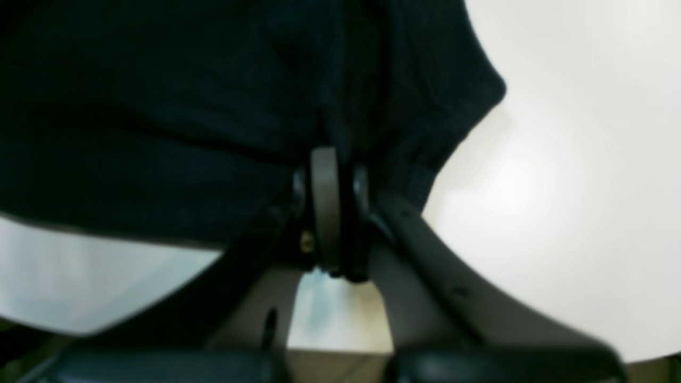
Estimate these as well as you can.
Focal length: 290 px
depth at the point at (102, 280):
143 millimetres
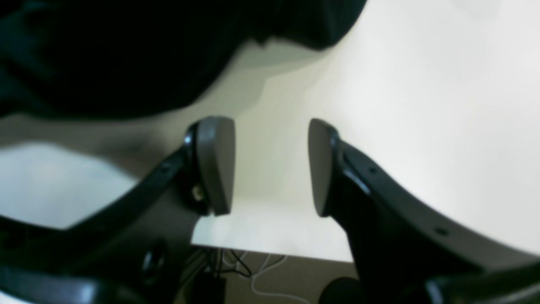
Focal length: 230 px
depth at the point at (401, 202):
65 millimetres
